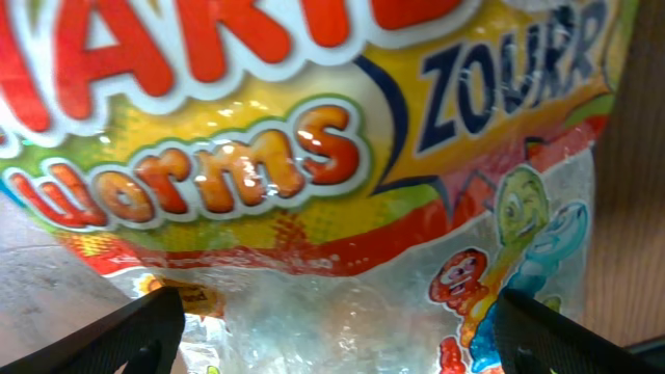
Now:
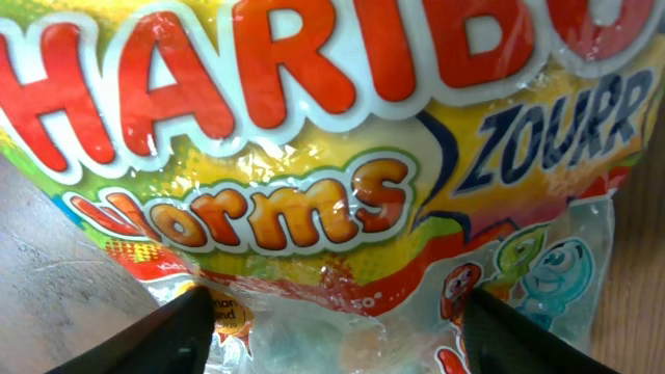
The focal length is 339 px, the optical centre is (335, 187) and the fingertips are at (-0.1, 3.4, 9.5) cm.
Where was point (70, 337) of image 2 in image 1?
[42, 324]
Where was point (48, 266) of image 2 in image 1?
[3, 254]
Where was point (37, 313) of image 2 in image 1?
[3, 302]
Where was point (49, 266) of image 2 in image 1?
[4, 254]
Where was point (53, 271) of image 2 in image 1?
[11, 259]
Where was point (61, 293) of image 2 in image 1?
[24, 281]
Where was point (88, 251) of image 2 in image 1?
[43, 237]
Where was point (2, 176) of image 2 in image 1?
out of view
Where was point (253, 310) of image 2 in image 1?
[221, 289]
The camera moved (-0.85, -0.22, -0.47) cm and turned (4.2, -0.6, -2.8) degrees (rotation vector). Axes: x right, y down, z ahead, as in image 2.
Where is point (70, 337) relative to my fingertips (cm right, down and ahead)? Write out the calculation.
Match in image 1: (42, 324)
Lens distortion: small
With the camera's turn undone = (42, 324) rotated by (-4.2, 0.6, 2.8) degrees = (32, 337)
Shift in x = 32 - 70 = -38 px
Pixels from centre = 32 - 335 = -303 px
Depth = (focal length · move right - pixels from centre · move ahead) / shift = (339 · (-0.85) - (-303) · (-0.47)) / (-38) = (-288.15 - 142.41) / (-38) = -430.56 / (-38) = 11.3 cm
Right of the camera ≈ -9.0 cm
Down from the camera ≈ 5.1 cm
Offset = (right, down, depth) - fingertips = (-9.0, 5.1, 11.3) - (-0.1, 3.4, 9.5) = (-8.9, 1.7, 1.8) cm
Between the fingers? no
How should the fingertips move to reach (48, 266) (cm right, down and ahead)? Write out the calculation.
Match in image 1: (3, 254)
Lens distortion: small
With the camera's turn undone = (3, 254) rotated by (-4.2, 0.6, 2.8) degrees = (1, 263)
Shift in x = 1 - 48 = -47 px
Pixels from centre = 1 - 335 = -334 px
Depth = (focal length · move right - pixels from centre · move ahead) / shift = (339 · (-0.85) - (-334) · (-0.47)) / (-47) = (-288.15 - 156.98) / (-47) = -445.13 / (-47) = 9.5 cm
Right of the camera ≈ -8.2 cm
Down from the camera ≈ 2.2 cm
Offset = (right, down, depth) - fingertips = (-8.2, 2.2, 9.5) - (-0.1, 3.4, 9.5) = (-8.1, -1.2, 0.0) cm
Between the fingers? no
